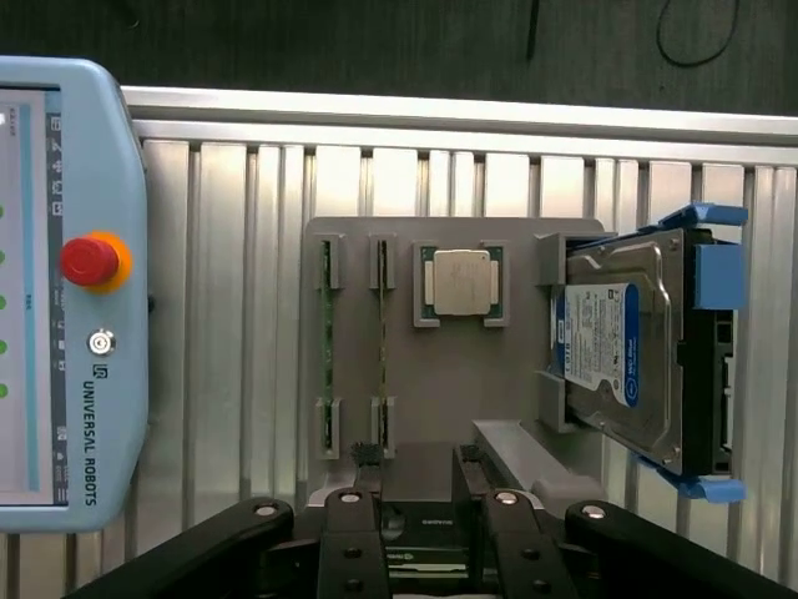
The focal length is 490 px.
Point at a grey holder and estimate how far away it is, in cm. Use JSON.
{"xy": [399, 236], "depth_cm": 33.8}
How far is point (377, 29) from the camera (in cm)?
117.8
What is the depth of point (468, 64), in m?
1.190
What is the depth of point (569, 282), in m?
0.306
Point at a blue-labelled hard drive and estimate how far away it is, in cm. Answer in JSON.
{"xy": [621, 345], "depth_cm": 24.1}
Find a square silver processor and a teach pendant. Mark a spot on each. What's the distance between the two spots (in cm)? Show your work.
Square silver processor: at (459, 281), depth ≈ 32.6 cm
Teach pendant: at (64, 300), depth ≈ 30.1 cm
Gap across the image ≈ 24.8 cm
Depth gap = 32.6 - 30.1 = 2.5 cm
Distance = √(gap across the image² + depth gap²) = √(24.8² + 2.5²) = 24.9 cm
